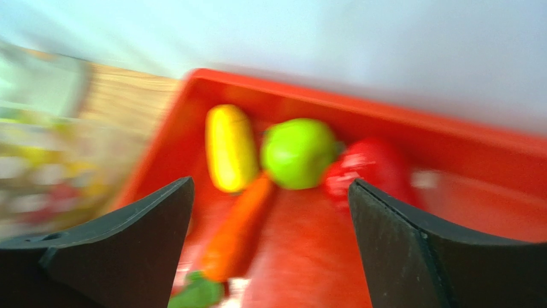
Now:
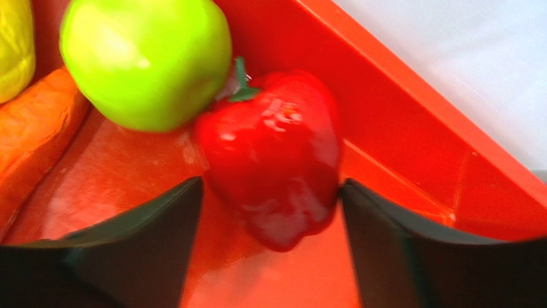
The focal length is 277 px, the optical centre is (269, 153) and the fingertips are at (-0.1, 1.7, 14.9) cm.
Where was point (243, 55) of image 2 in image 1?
[343, 140]
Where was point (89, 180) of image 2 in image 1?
[280, 219]
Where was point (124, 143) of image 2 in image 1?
[295, 198]
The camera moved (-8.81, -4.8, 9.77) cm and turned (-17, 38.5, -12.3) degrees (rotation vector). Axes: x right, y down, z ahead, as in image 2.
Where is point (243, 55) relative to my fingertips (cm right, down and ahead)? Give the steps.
Same point in image 1: (343, 140)
Lens distortion: small
Without the rotation = (343, 140) rotated by (17, -38.5, 12.3) degrees = (159, 44)
Disparity in x = 159 − 243 = -84 px
Pixels from centre = 159 − 269 = -110 px
Depth = (focal length × move right − pixels from centre × move ahead) ÷ disparity = (277 × (-8.81) − (-110) × 9.77) ÷ (-84) = (-2440.37 − (-1074.7)) ÷ (-84) = -1365.67 ÷ (-84) = 16.3 cm
Right of the camera = (x − centre x) × depth ÷ focal length = (243 − 269) × 16.3 ÷ 277 = -1.5 cm
Down from the camera = (y − centre y) × depth ÷ focal length = (55 − 153) × 16.3 ÷ 277 = -5.8 cm
Offset = (right, down, depth) − fingertips = (-1.5, -5.8, 16.3) − (-0.1, 1.7, 14.9) = (-1.4, -7.5, 1.4) cm
Between the fingers? no
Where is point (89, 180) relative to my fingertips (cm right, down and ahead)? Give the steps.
Same point in image 1: (280, 219)
Lens distortion: small
Without the rotation = (280, 219) rotated by (17, -38.5, 12.3) degrees = (60, 116)
Disparity in y = 116 − 180 = -64 px
Pixels from centre = 116 − 153 = -37 px
Depth = (focal length × move down − pixels from centre × move ahead) ÷ disparity = (277 × (-4.8) − (-37) × 9.77) ÷ (-64) = (-1329.6 − (-361.49)) ÷ (-64) = -968.11 ÷ (-64) = 15.1 cm
Right of the camera ≈ -10.0 cm
Down from the camera ≈ 1.5 cm
Offset = (right, down, depth) − fingertips = (-10.0, 1.5, 15.1) − (-0.1, 1.7, 14.9) = (-9.9, -0.2, 0.2) cm
Between the fingers? no
